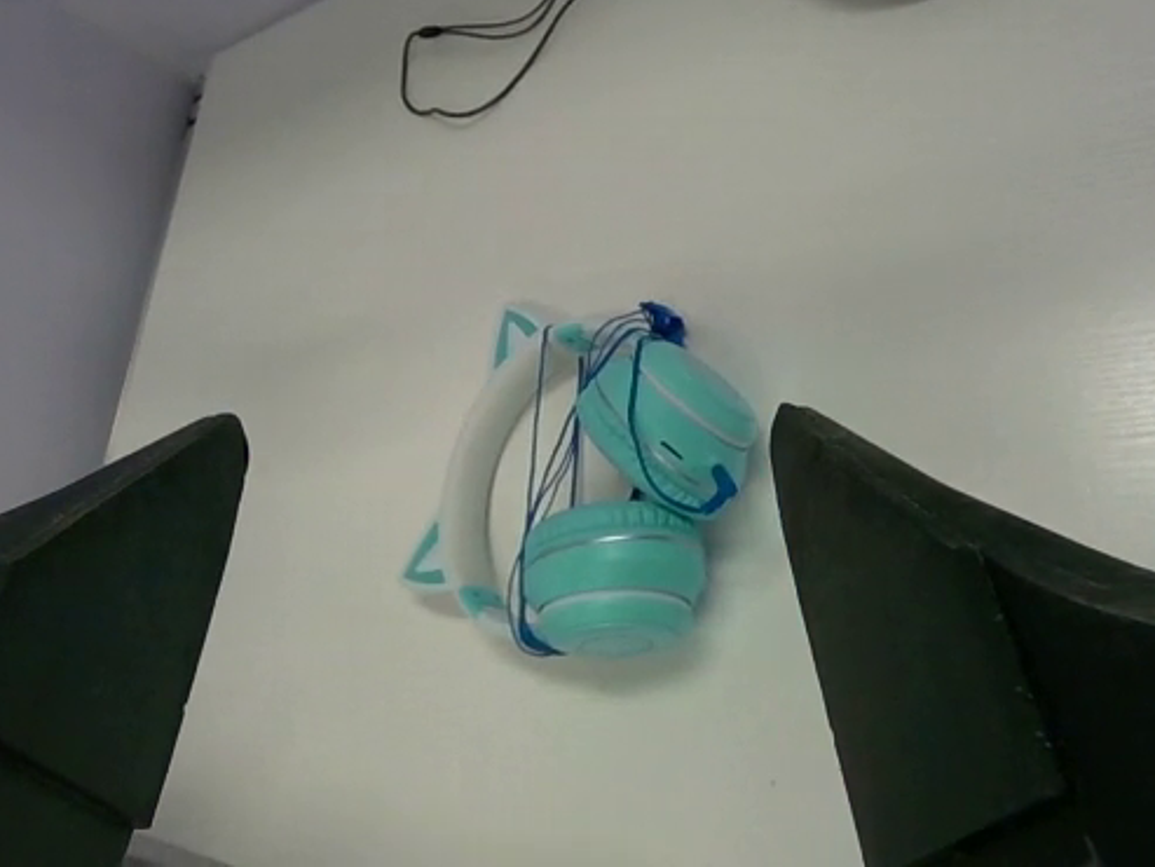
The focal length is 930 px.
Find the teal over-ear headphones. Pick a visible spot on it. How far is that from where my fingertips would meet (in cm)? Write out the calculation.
Where the fingertips would meet: pixel (506, 431), depth ≈ 14.9 cm
Teal over-ear headphones: pixel (610, 575), depth ≈ 39.2 cm
Ahead = object depth - fingertip depth = 39.2 - 14.9 = 24.3 cm
Right of the fingertips ≈ 3.5 cm
Down from the fingertips ≈ 9.2 cm
Straight-line distance = sqrt(ahead^2 + right^2 + down^2) = sqrt(24.3^2 + 3.5^2 + 9.2^2) = 26.2 cm
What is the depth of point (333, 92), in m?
0.794
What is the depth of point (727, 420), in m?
0.406
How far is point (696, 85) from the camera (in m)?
0.549
